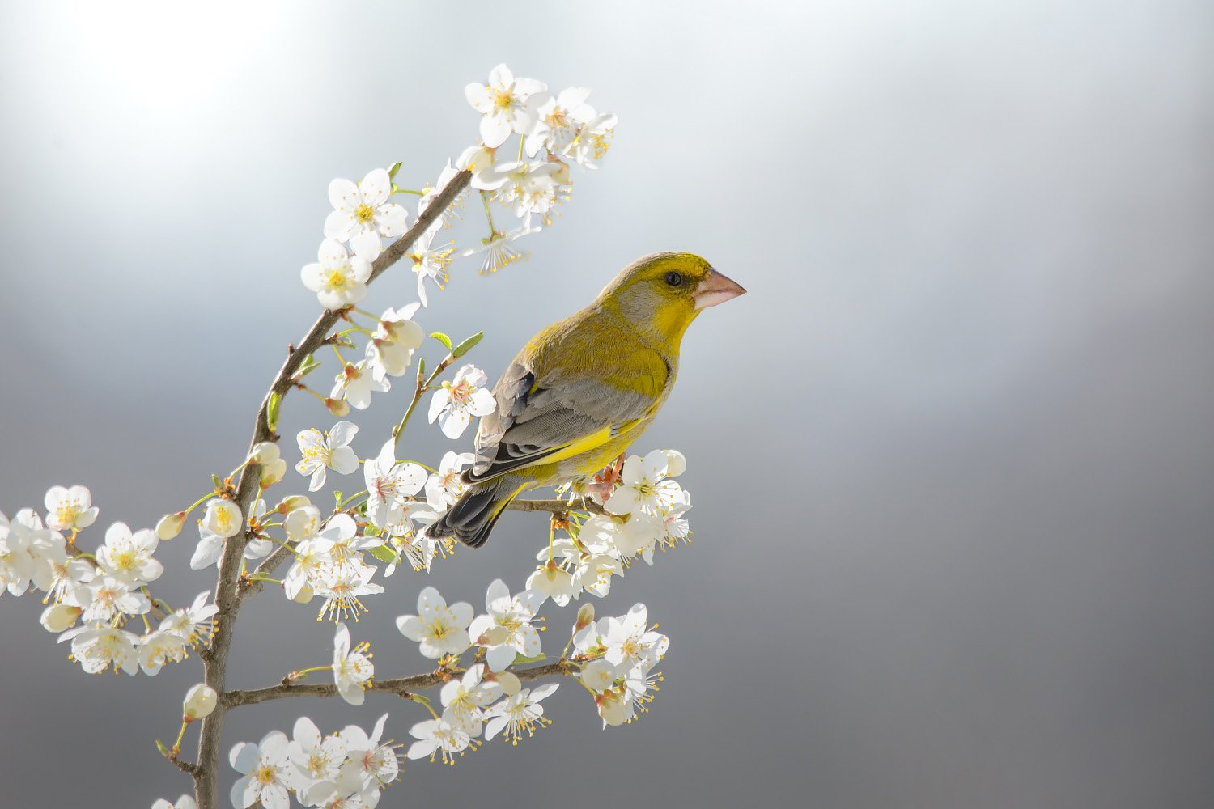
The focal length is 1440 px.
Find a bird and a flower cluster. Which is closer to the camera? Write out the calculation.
Bird: at (583, 388), depth ≈ 55.9 cm
Flower cluster: at (541, 150), depth ≈ 47.8 cm
Depths: 47.8 < 55.9
Closer to the camera: flower cluster
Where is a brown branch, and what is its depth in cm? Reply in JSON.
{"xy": [378, 687], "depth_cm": 47.6}
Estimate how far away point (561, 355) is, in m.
0.578
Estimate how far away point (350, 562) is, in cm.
48.5
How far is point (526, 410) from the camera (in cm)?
53.8
